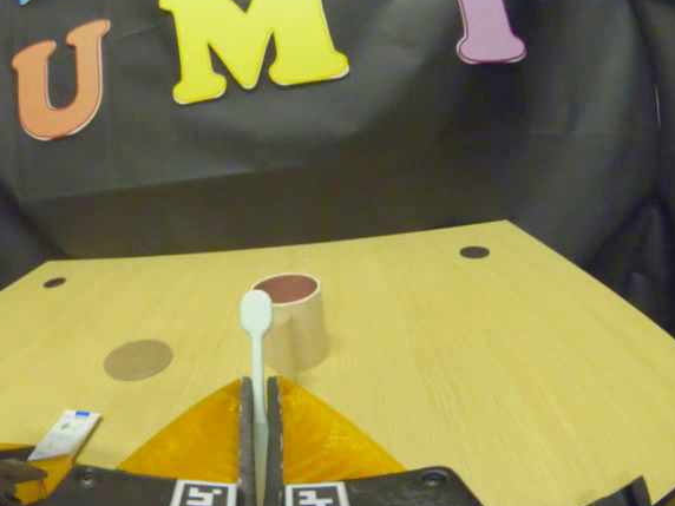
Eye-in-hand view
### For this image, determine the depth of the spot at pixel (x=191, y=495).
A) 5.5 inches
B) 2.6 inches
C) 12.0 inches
B)

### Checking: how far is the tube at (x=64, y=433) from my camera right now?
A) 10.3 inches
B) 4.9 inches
A)

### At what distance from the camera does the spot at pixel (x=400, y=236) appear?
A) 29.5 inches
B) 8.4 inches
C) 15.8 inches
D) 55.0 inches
A)

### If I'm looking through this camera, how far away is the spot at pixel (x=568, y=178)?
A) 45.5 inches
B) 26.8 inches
B)

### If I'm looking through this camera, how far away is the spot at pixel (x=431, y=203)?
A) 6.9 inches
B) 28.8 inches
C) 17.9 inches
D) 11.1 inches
B)

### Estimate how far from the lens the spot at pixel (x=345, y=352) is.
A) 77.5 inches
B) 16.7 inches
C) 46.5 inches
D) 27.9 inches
B)

